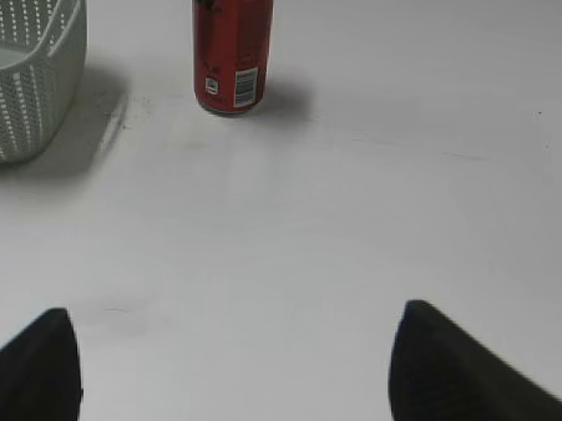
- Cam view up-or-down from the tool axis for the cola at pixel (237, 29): up
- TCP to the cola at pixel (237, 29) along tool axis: 12.7 inches
